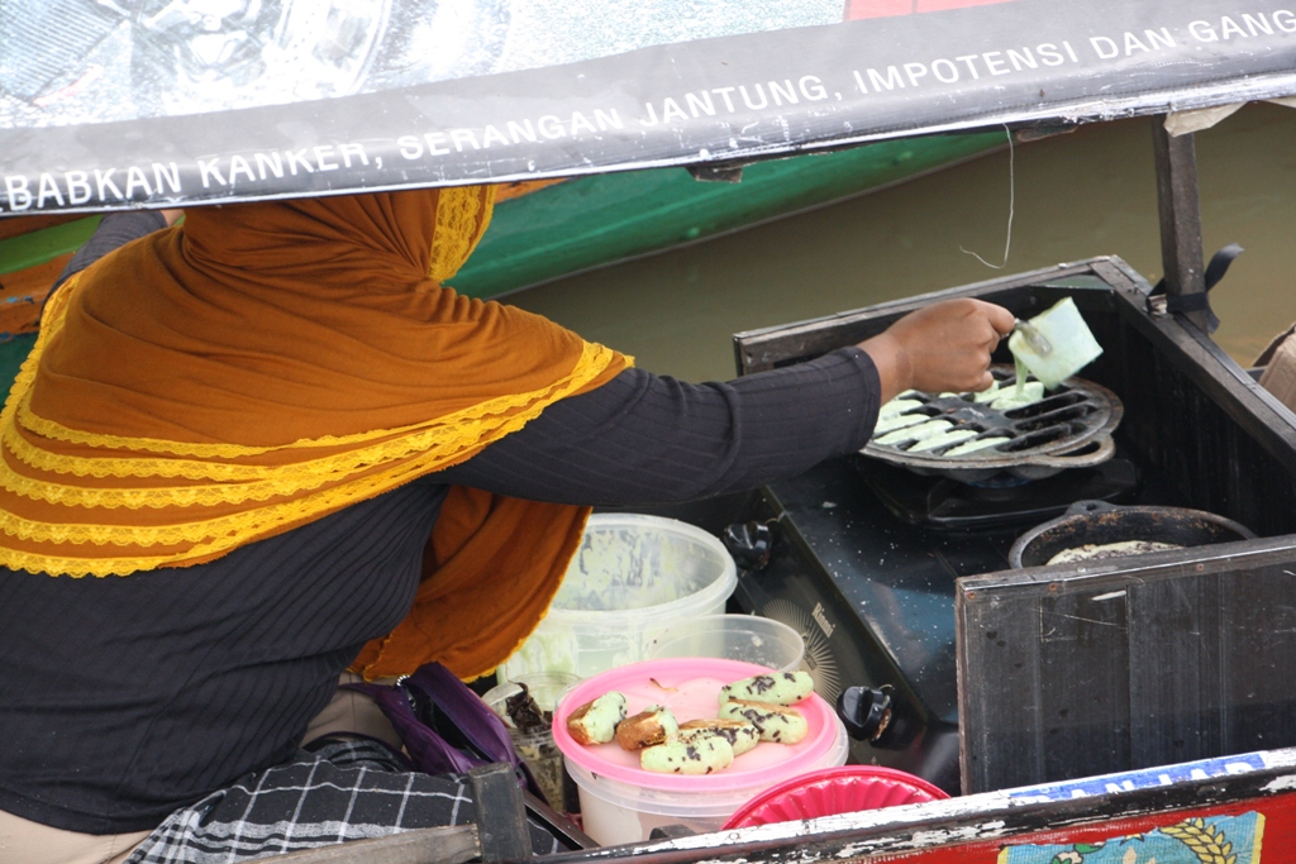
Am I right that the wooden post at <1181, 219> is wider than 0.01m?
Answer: Yes
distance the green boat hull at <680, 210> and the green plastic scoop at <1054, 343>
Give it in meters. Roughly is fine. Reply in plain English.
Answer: Around 1.7m.
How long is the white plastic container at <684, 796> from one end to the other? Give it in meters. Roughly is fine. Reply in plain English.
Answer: I make the white plastic container at <684, 796> about 0.2m.
